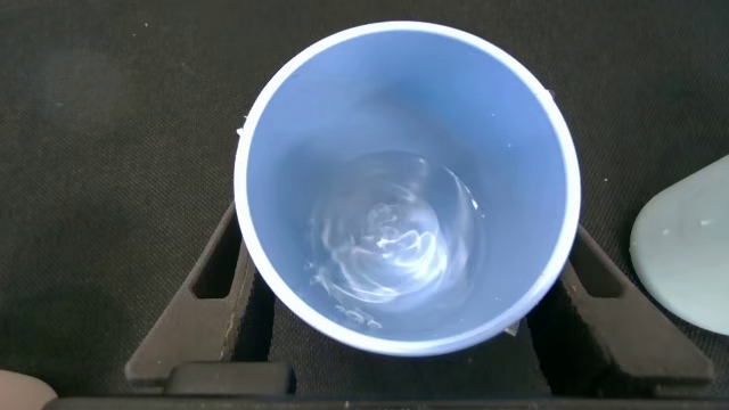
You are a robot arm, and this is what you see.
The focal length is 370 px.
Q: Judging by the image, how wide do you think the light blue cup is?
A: 7.0 centimeters or so.
